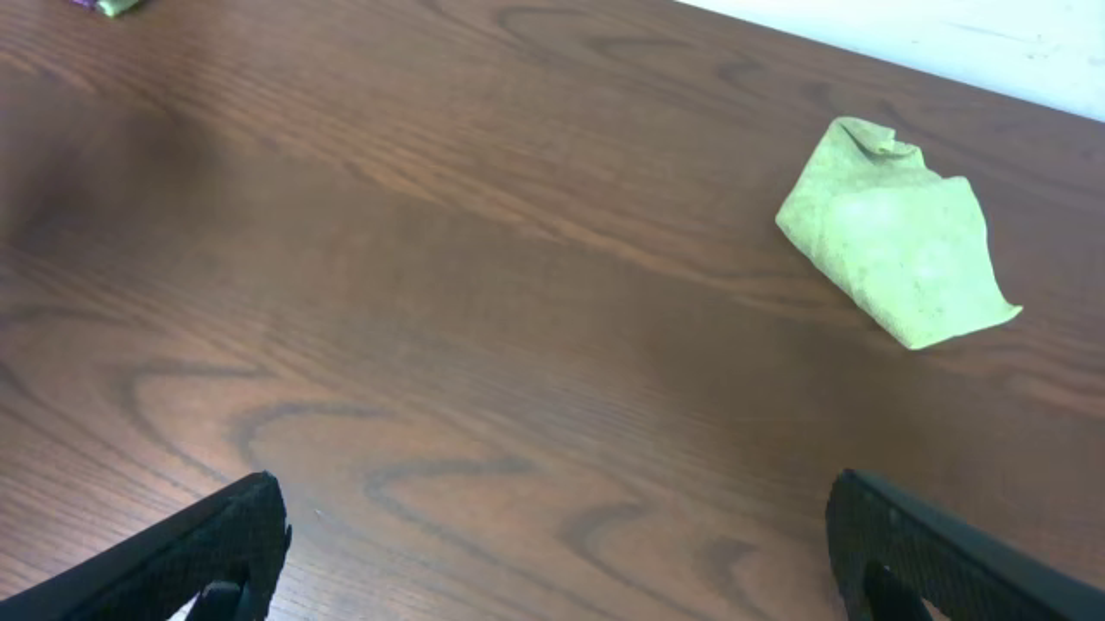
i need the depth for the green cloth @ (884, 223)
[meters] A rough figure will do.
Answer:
Close to 0.46 m.
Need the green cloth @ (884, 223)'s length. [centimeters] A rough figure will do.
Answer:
It measures roughly 21 cm.
